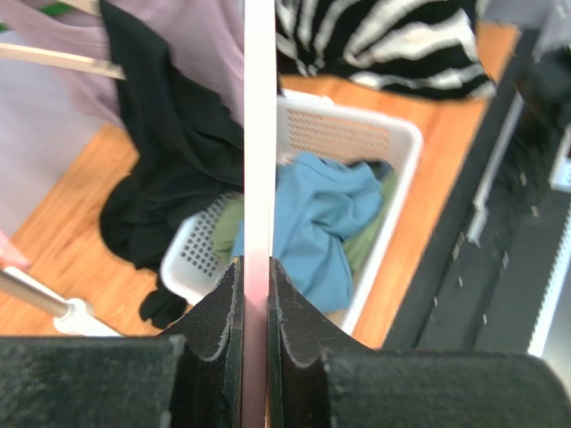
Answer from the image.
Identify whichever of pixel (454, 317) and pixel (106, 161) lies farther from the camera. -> pixel (106, 161)
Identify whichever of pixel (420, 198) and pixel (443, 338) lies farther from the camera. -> pixel (420, 198)
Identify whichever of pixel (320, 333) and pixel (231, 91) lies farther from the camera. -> pixel (231, 91)
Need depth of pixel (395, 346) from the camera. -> 20.8 in
